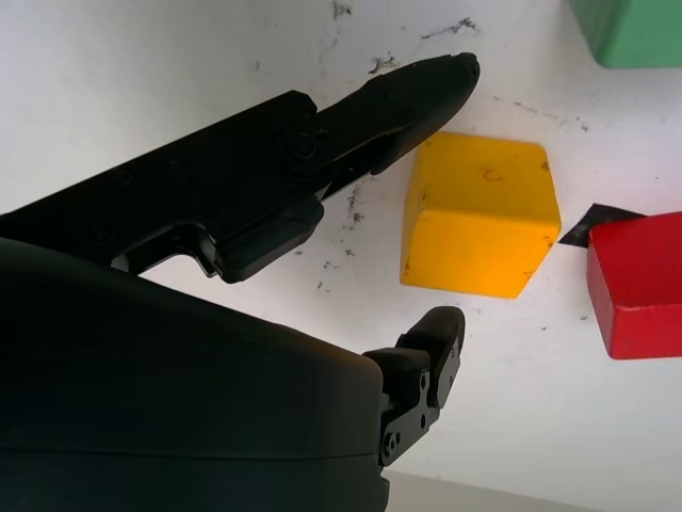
Need the farther of the spot at (568,259) and the spot at (187,176) from the camera. Answer: the spot at (568,259)
Point to the yellow block. Answer: (481,213)
